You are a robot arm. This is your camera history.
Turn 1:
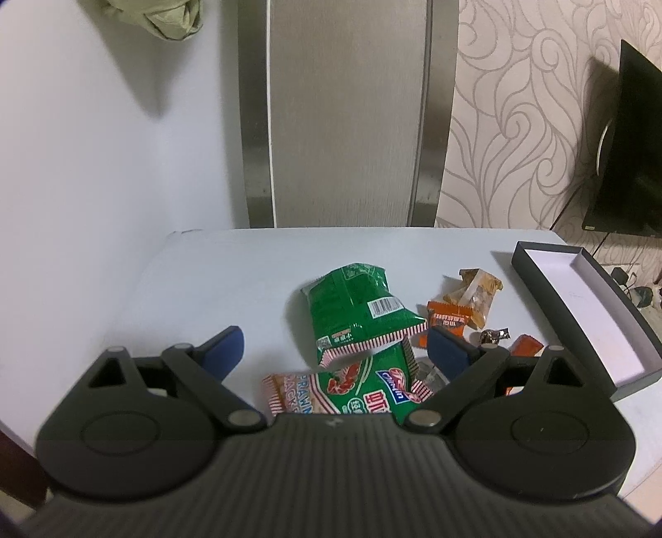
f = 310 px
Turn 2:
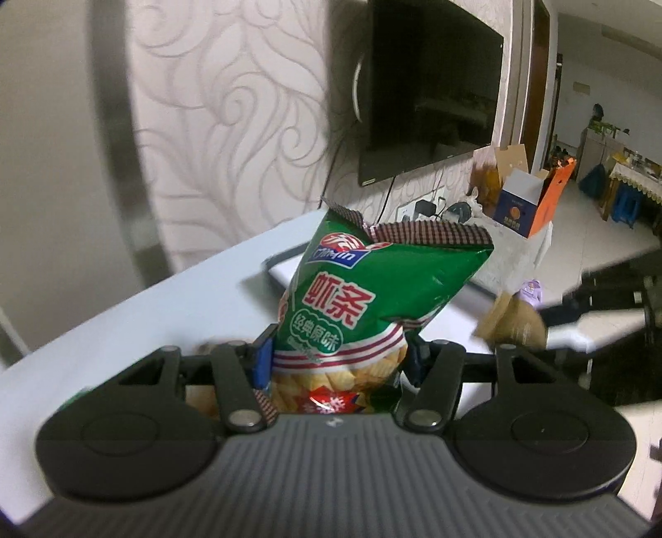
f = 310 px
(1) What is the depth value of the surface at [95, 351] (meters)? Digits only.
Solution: 0.271
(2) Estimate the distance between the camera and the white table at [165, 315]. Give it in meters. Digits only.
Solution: 0.335
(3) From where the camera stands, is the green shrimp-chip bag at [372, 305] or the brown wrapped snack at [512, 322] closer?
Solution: green shrimp-chip bag
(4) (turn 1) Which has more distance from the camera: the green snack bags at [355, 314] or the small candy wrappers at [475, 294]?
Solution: small candy wrappers
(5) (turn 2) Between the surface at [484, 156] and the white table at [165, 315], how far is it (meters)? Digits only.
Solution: 1.598
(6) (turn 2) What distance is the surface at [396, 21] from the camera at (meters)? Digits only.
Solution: 0.525
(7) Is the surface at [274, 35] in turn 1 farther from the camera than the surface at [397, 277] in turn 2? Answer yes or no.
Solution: Yes.
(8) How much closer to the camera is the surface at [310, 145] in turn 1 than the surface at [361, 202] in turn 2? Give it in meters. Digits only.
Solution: 0.320
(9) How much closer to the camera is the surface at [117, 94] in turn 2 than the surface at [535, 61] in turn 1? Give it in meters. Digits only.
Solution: 0.177
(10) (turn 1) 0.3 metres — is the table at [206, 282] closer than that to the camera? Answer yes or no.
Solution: No.
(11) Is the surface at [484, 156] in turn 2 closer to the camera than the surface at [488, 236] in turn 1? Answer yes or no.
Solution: No.
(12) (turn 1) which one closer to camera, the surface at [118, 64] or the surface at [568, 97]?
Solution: surface at [118, 64]
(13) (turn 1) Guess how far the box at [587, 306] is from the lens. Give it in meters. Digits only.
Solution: 0.355
